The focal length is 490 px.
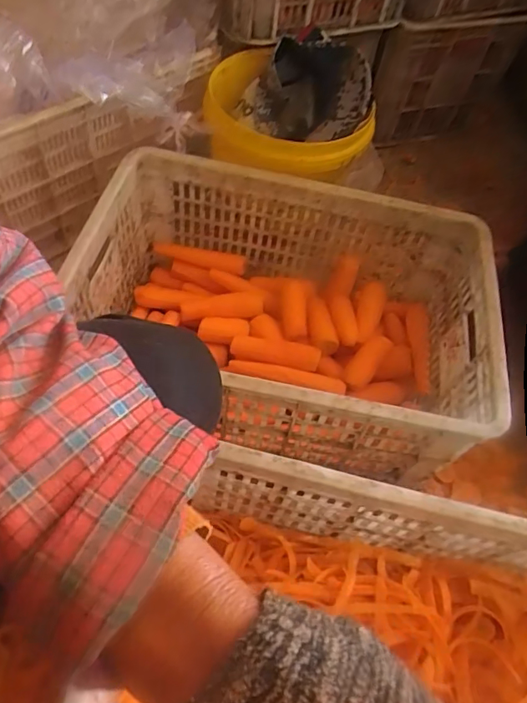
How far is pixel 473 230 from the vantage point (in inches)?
26.35

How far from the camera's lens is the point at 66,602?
0.174m

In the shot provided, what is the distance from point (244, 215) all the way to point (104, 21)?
34.0 cm

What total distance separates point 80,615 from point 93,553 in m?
0.021

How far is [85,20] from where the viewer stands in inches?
27.71

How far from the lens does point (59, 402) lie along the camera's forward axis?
206 millimetres

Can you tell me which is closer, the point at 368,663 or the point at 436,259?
the point at 368,663

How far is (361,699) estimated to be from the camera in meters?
0.167

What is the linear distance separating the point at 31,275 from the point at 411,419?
0.385 m

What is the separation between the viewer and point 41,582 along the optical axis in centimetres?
17.5

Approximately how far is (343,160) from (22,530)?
26.75 inches

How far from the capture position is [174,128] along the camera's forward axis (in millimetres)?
716

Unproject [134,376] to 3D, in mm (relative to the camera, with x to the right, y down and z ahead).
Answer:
(-66, 13, 248)

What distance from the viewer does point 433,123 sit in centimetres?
108.0

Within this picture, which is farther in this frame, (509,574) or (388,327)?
(388,327)

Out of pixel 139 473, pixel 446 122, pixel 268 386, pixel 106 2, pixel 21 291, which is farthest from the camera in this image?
pixel 446 122

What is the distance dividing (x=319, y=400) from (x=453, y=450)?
18.2 centimetres

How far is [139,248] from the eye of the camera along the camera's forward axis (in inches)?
29.95

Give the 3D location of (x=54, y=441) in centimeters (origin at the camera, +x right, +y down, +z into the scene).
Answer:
(-8.4, 3.6, 19.6)

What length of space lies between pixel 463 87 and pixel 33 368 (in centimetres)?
110.2

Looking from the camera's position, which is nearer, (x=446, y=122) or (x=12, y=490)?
(x=12, y=490)

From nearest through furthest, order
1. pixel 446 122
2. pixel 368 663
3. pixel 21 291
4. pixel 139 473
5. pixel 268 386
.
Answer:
pixel 368 663 → pixel 139 473 → pixel 21 291 → pixel 268 386 → pixel 446 122

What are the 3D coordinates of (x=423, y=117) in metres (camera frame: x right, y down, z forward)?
(0.340, -0.500, 1.055)
